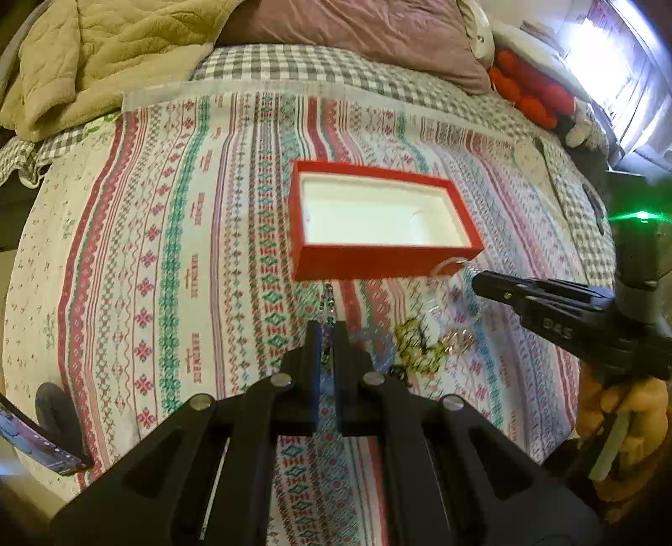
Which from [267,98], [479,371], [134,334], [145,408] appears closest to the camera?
[145,408]

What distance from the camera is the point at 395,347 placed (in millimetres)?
214

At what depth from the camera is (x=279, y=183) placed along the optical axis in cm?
27.2

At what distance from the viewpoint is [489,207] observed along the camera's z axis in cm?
33.5

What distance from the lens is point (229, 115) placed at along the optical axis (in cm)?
30.2

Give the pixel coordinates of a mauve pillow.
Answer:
[365,30]

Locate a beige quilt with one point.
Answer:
(105,55)

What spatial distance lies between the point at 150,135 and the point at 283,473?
16.89 inches

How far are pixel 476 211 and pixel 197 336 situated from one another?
14.69 inches

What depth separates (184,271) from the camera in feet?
0.66

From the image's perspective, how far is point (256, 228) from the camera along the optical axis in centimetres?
23.3

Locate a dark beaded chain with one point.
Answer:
(328, 300)

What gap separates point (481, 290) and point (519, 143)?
0.54m

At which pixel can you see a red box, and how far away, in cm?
(380, 262), 21.0 cm

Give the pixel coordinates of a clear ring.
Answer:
[447,266]

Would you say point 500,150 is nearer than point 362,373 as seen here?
No

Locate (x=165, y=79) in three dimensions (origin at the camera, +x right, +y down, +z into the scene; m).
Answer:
(-0.242, -0.282, 0.259)

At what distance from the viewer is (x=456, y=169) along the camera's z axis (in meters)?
0.35

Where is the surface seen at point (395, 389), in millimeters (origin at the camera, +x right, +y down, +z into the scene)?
(22, 38, 71)

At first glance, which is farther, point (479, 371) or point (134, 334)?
point (479, 371)

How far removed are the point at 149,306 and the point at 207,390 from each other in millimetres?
87

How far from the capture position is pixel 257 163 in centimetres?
27.1
